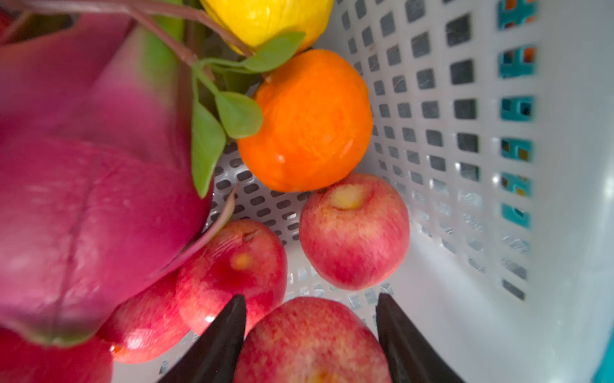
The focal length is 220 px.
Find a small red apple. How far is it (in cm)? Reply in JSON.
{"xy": [355, 216], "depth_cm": 10.3}
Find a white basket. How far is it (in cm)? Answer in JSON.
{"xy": [504, 290], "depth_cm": 8.2}
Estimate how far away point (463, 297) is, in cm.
10.5
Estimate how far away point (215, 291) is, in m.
0.11
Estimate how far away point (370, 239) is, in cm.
10.0
